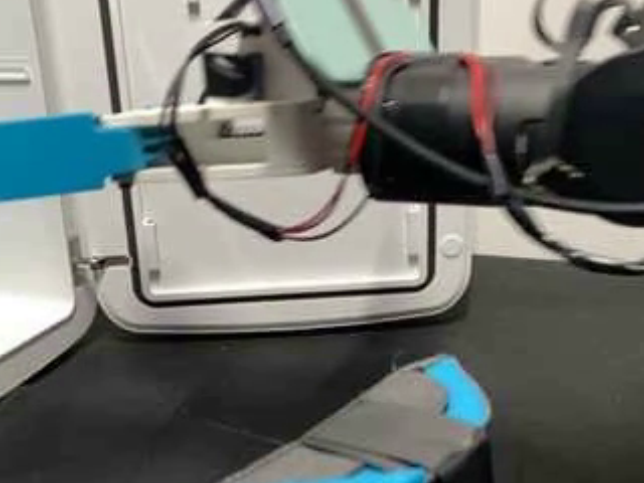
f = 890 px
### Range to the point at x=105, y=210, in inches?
24.3 in

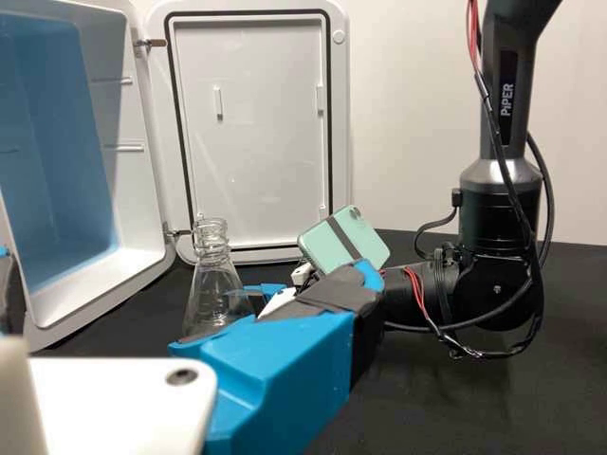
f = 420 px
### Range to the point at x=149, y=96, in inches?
22.8 in

